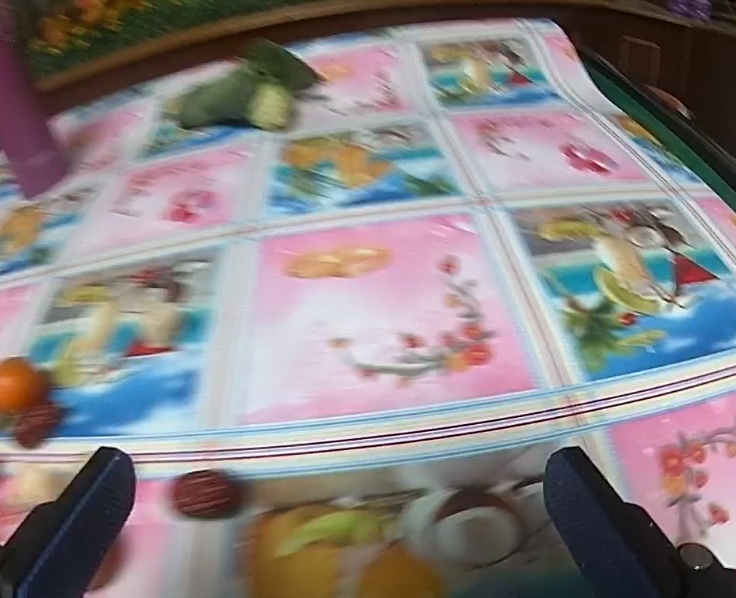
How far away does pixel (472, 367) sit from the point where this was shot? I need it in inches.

~7.8 inches

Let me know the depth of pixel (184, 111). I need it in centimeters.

~41.7 centimeters

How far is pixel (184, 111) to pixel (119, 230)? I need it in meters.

~0.168 meters

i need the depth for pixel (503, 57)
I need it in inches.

~17.8 inches

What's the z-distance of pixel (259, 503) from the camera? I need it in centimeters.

~16.1 centimeters

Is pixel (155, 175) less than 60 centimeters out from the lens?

yes

